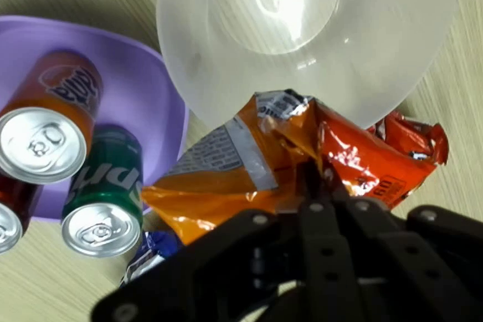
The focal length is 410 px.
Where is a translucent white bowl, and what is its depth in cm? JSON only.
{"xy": [317, 22], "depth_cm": 34.8}
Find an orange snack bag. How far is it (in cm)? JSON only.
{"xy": [232, 174], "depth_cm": 15.9}
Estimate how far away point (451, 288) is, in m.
0.09
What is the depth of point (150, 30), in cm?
32.8
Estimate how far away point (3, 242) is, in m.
0.28
